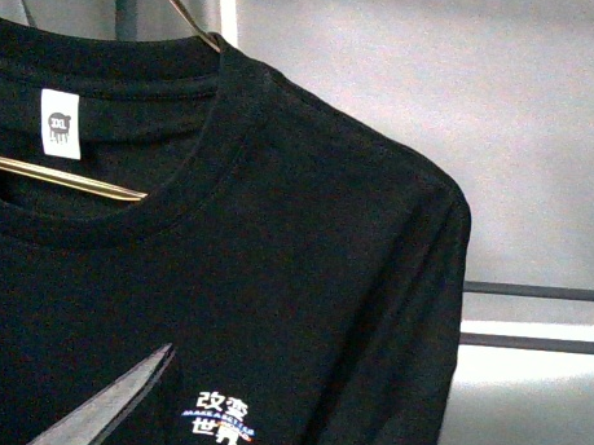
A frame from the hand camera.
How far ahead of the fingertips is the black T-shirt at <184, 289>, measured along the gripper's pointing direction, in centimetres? approximately 13.4 centimetres
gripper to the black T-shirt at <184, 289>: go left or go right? left
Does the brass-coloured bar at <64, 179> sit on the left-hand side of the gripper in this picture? yep
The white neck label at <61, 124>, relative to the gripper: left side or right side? left
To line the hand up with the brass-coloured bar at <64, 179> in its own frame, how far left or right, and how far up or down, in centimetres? 14.6 centimetres to the left, 2.1 centimetres down
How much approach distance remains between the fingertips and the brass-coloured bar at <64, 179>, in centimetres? approximately 16.3 centimetres
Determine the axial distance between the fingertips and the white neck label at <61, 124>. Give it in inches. approximately 6.8 inches
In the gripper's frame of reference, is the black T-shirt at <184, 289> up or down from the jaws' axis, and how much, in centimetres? 6.6 centimetres down
